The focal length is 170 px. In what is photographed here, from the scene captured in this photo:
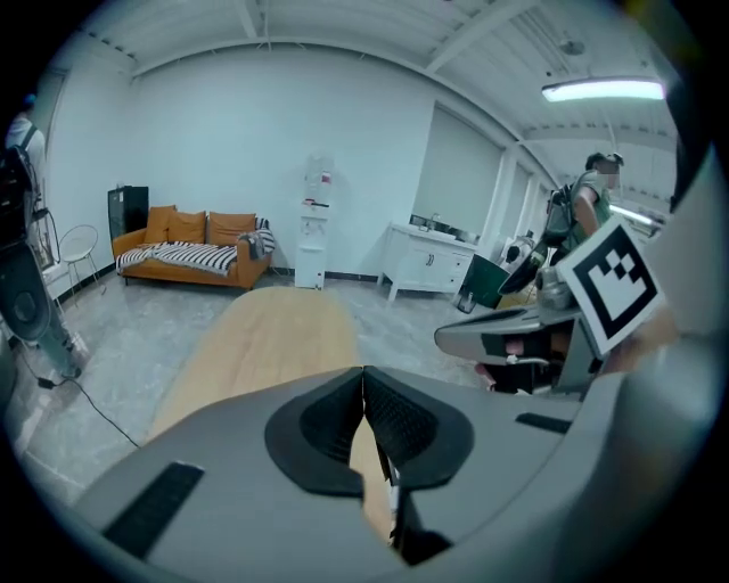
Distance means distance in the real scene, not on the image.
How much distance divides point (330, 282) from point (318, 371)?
159.8 cm

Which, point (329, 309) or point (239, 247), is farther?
point (239, 247)

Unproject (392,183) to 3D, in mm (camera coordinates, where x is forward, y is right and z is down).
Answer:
(1729, 340, -1149)

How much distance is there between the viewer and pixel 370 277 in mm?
2181

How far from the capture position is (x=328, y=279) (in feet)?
6.723

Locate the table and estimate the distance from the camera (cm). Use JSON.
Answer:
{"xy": [275, 331], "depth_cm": 51.4}

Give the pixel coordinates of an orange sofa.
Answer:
(187, 241)

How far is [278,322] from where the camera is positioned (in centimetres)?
55.9

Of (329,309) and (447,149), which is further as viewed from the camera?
(447,149)

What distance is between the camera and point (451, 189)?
2049mm

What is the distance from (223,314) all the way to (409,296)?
1.874 meters

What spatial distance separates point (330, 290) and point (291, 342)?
1.318 meters

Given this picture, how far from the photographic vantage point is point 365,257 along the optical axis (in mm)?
2048

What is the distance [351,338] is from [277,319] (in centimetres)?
27.4

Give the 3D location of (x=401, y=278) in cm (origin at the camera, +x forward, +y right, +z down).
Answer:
(175.8, 41.3, -8.9)

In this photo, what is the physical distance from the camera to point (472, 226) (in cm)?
239.8

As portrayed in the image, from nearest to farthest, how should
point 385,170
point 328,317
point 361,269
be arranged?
point 328,317 < point 385,170 < point 361,269

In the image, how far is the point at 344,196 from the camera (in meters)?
1.686

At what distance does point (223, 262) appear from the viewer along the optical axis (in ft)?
3.673
